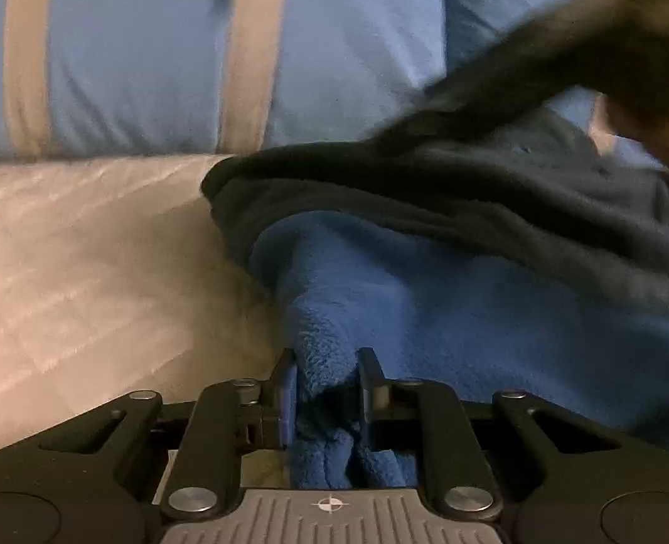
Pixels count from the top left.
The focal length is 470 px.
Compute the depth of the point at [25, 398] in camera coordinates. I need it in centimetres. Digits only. 18.6
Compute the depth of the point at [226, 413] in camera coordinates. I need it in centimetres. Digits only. 8.6
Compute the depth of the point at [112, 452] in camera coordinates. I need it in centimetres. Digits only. 6.8
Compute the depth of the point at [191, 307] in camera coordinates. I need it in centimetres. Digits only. 25.6
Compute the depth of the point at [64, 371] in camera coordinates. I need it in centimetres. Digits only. 20.5
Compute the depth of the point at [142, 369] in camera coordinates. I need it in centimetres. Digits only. 21.5
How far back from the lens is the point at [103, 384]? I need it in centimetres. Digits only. 20.4
